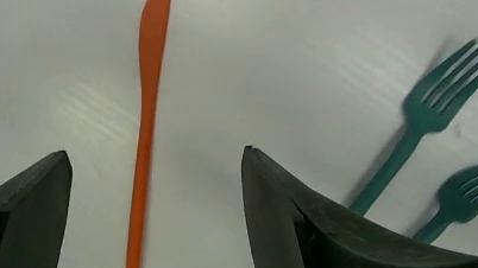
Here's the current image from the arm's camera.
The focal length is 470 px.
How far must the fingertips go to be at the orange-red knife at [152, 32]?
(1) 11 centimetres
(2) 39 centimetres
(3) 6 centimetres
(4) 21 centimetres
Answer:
(1) 11 centimetres
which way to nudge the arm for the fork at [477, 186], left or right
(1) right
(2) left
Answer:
(1) right
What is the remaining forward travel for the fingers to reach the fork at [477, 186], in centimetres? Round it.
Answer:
3 centimetres
